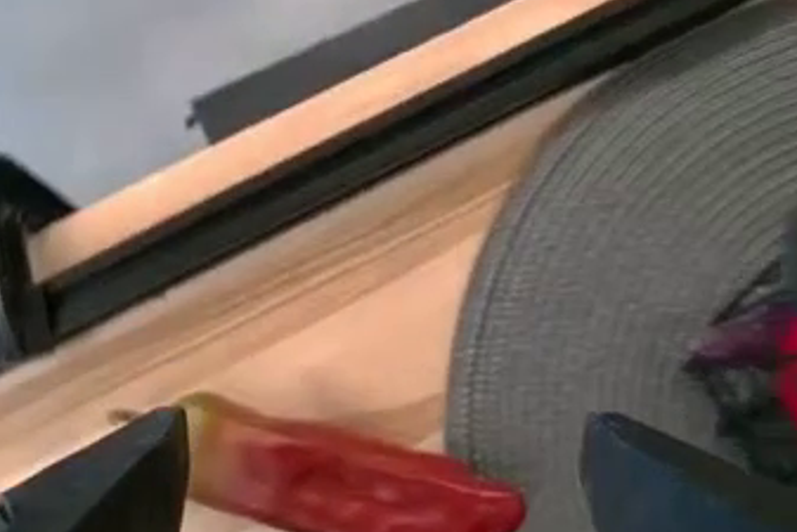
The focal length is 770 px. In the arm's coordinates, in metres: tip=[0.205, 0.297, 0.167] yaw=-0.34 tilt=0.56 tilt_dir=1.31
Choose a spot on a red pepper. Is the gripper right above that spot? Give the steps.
Red pepper: pixel (346, 483)
Going straight down, the gripper lands at: (387, 465)
Error right in the image ≈ -0.014 m
Error up in the image ≈ -0.006 m
Image right, in the arm's axes = (cos(yaw), sin(yaw)) = (cos(-0.34), sin(-0.34)) = (0.943, -0.333)
Image up, in the arm's axes = (-sin(yaw), cos(yaw)) = (0.333, 0.943)
Move = error right · image right + error up · image up = -0.014 · (0.943, -0.333) + (-0.006) · (0.333, 0.943) = (-0.015, -0.001) m
Goal = tip + move = (0.205, 0.297) + (-0.015, -0.001) = (0.190, 0.296) m
Length of the move = √((-0.015)² + (-0.001)²) = 0.015 m
Lined up (within 0.02 m)? 0.015 < 0.02, so yes
